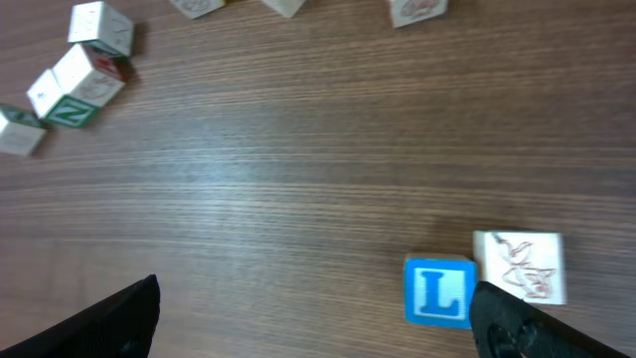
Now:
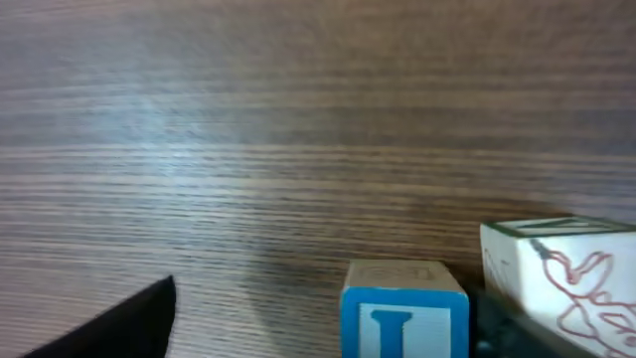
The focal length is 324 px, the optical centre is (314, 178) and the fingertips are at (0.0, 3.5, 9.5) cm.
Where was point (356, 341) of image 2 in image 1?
[414, 288]
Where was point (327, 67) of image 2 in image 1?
[385, 139]
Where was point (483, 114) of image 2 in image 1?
[480, 169]
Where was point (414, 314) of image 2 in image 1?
[445, 274]
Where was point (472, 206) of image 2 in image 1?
[474, 223]
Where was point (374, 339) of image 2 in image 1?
[423, 287]
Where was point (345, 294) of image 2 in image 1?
[407, 263]
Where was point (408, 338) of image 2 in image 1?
[441, 285]
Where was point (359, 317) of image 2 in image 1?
[414, 275]
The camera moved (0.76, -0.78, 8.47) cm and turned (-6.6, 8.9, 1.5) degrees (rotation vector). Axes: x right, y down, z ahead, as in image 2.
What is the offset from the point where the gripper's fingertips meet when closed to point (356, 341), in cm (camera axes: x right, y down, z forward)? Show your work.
Same point in image 1: (414, 288)
Lens distortion: small
Corrected for the turn = (414, 288) rotated by (6.6, -8.9, -1.5) degrees = (361, 243)
Parallax in y = 243 - 341 = -98 px
Pixels from centre = 243 - 178 = 65 px
Depth = (focal length * move down - pixels from centre * move ahead) / parallax = (324 * (-0.78) - 65 * 8.47) / (-98) = (-252.72 - 550.55) / (-98) = -803.27 / (-98) = 8.2 cm
Right of the camera = (x - centre x) * depth / focal length = (356 - 314) * 8.2 / 324 = 1.1 cm
Down from the camera = (y - centre y) * depth / focal length = (341 - 178) * 8.2 / 324 = 4.1 cm
From the fingertips = (right, down, depth) - fingertips = (1.1, 4.1, 8.2) - (0.0, 3.5, 9.5) = (1.1, 0.6, -1.3) cm
Is that point where the fingertips would close? yes
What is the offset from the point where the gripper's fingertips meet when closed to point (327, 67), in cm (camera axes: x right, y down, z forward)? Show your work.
Same point in image 1: (385, 139)
Lens distortion: small
Corrected for the turn = (385, 139) rotated by (6.6, -8.9, -1.5) degrees = (333, 100)
Parallax in y = 100 - 67 = 33 px
Pixels from centre = 100 - 178 = -78 px
Depth = (focal length * move down - pixels from centre * move ahead) / parallax = (324 * (-0.78) - (-78) * 8.47) / 33 = (-252.72 - (-660.66)) / 33 = 407.94 / 33 = 12.4 cm
Right of the camera = (x - centre x) * depth / focal length = (327 - 314) * 12.4 / 324 = 0.5 cm
Down from the camera = (y - centre y) * depth / focal length = (67 - 178) * 12.4 / 324 = -4.2 cm
From the fingertips = (right, down, depth) - fingertips = (0.5, -4.2, 12.4) - (0.0, 3.5, 9.5) = (0.5, -7.7, 2.9) cm
Is that point where the fingertips would close? no
